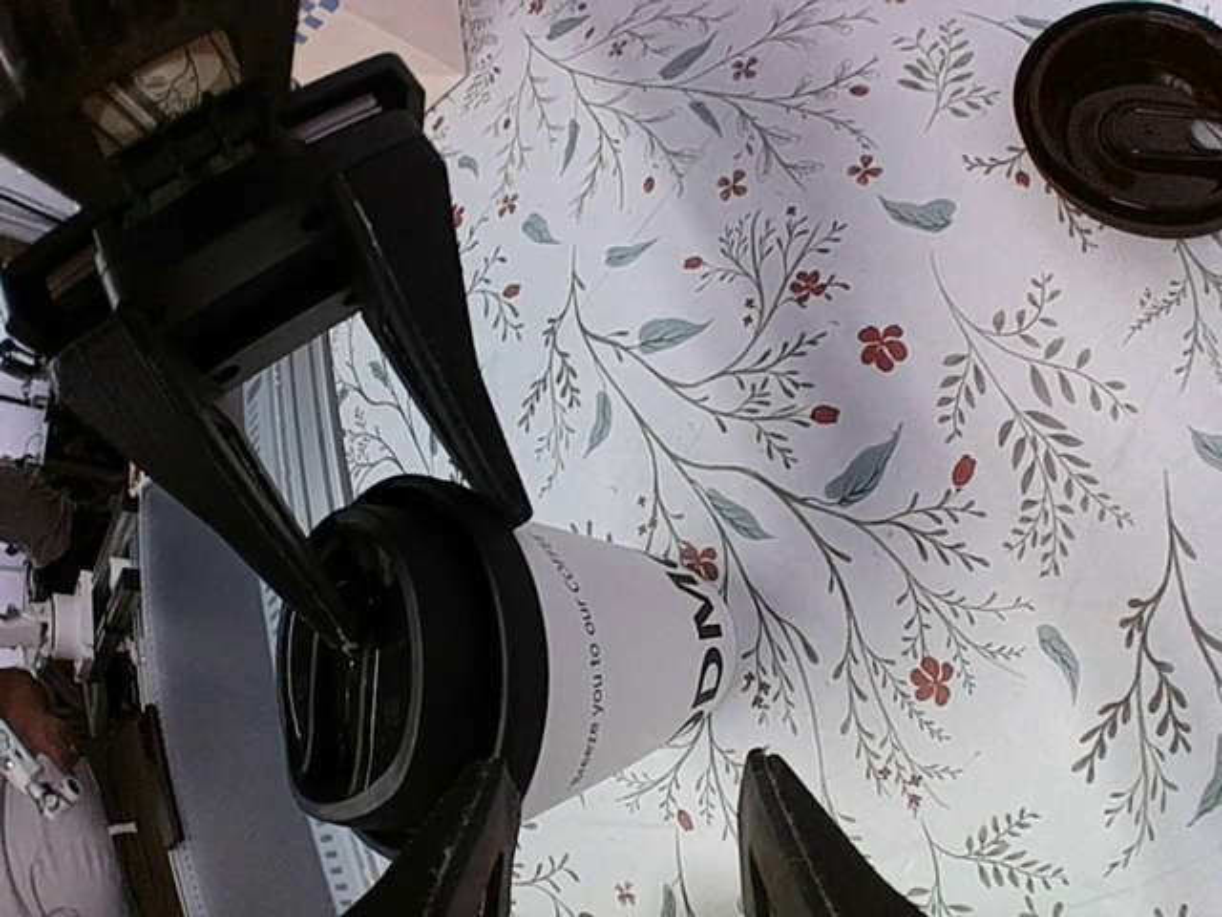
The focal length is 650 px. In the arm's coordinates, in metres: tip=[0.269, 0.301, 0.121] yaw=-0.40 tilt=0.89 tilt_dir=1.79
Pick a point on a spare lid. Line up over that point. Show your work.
Spare lid: pixel (1127, 115)
Where the gripper would land: (837, 693)
Gap right in the picture ≈ 0.131 m
Gap up in the picture ≈ 0.166 m
Picture right, in the arm's axes = (cos(yaw), sin(yaw)) = (cos(-0.40), sin(-0.40)) = (0.921, -0.389)
Picture up, in the arm's axes = (-sin(yaw), cos(yaw)) = (0.389, 0.921)
Move = gap right × picture right + gap up × picture up = 0.131 × (0.921, -0.389) + 0.166 × (0.389, 0.921) = (0.185, 0.102) m
Goal = tip + move = (0.269, 0.301) + (0.185, 0.102) = (0.454, 0.403) m
Distance to move = √(0.185² + 0.102²) = 0.211 m
Already lined up (within 0.02 m)? 0.211 ≥ 0.02, so no
